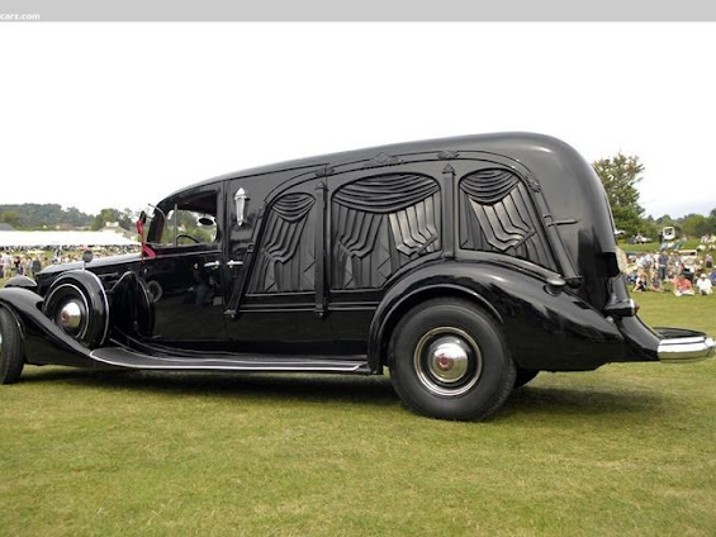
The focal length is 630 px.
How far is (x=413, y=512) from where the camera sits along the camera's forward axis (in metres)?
2.66

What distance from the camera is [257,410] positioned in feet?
15.8

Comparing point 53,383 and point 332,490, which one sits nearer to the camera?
point 332,490

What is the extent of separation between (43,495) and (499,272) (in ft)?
10.0

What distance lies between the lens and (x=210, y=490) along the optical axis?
2912 mm

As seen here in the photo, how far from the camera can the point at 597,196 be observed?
452 centimetres

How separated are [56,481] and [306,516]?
1.33m

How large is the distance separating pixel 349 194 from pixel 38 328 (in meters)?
3.35

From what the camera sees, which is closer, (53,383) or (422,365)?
(422,365)

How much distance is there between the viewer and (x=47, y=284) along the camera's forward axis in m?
6.79

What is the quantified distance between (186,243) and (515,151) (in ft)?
10.9

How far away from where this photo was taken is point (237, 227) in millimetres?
5741

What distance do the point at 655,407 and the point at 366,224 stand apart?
2659 mm

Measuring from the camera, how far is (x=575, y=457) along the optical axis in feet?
11.4

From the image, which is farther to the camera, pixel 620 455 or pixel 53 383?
pixel 53 383

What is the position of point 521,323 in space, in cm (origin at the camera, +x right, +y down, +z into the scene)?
(109, 37, 424)

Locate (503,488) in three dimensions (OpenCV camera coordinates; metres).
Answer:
(0.68, 1.03, 2.97)

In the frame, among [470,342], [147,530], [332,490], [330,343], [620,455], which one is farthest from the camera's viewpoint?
[330,343]

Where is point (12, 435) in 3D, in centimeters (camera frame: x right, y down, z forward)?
(-221, 106, 395)

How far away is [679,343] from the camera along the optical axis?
4196mm

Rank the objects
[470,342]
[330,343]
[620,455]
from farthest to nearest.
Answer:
[330,343], [470,342], [620,455]

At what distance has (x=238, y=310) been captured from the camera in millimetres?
5633

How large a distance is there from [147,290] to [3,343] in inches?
59.5
